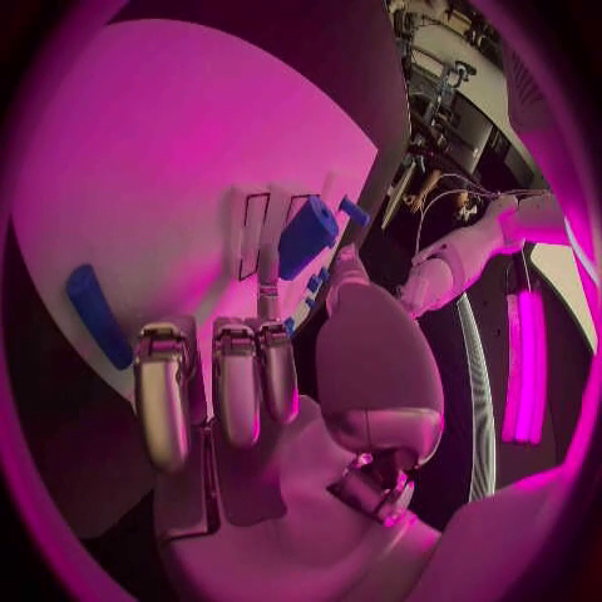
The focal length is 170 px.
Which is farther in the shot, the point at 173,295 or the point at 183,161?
the point at 173,295

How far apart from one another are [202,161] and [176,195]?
1.9cm

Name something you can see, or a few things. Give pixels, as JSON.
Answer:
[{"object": "blue bar", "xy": [99, 314]}, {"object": "blue block", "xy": [307, 236]}]

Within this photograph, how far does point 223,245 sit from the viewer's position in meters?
0.11

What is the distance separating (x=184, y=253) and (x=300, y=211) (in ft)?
0.26

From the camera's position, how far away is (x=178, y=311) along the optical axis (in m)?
0.10

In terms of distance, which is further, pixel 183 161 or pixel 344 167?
pixel 344 167

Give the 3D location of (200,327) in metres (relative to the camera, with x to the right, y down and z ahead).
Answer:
(-0.081, 0.019, 0.125)

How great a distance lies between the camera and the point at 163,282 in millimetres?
80

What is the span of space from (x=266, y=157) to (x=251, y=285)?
0.09 metres

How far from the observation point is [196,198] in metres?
0.07

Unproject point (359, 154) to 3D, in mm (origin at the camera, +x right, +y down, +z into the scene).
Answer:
(85, -158, 190)

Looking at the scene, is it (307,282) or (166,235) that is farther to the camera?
(307,282)

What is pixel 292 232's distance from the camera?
11.8 centimetres

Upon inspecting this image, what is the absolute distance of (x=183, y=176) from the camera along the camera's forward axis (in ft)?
0.20

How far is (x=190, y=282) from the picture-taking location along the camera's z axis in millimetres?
97

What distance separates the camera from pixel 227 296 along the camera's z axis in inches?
5.41

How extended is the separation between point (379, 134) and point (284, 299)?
26.9 cm
